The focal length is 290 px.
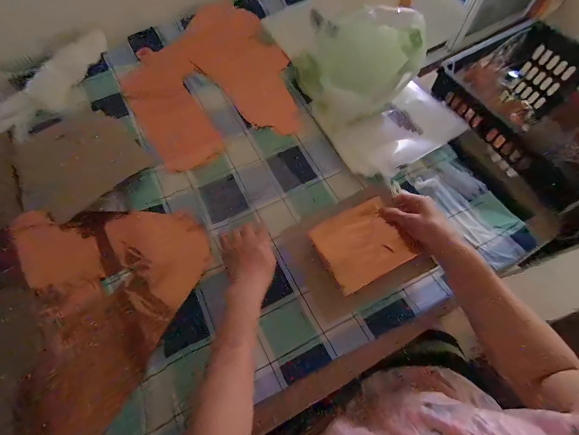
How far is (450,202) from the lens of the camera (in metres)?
0.536

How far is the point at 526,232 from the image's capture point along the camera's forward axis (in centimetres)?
49.8

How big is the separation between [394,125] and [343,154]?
0.389 ft

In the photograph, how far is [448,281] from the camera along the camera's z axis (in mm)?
442

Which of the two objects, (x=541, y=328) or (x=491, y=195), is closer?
(x=541, y=328)

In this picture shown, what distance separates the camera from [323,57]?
2.017 ft

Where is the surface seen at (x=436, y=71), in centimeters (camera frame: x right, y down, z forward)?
(32.3, -31.7, 63.6)

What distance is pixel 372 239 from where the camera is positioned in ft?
1.627

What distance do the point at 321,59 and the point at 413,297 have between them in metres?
0.503

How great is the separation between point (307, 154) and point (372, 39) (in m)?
0.253

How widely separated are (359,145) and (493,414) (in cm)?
47.2

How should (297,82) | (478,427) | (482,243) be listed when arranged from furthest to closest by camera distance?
1. (297,82)
2. (482,243)
3. (478,427)

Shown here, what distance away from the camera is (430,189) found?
1.794ft

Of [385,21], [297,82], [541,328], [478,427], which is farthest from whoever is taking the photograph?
[297,82]

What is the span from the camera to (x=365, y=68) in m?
0.600

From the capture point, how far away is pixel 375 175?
1.824 feet

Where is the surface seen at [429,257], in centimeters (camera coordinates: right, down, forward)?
(22.1, 6.1, 45.7)

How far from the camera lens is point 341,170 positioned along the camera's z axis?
0.583m

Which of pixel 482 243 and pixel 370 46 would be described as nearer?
pixel 482 243

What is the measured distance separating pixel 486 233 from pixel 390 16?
43.2cm

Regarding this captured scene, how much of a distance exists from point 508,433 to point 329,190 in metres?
0.406

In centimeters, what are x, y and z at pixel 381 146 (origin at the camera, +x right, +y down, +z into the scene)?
(19.3, -14.9, 60.6)

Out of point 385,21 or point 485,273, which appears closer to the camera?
point 485,273
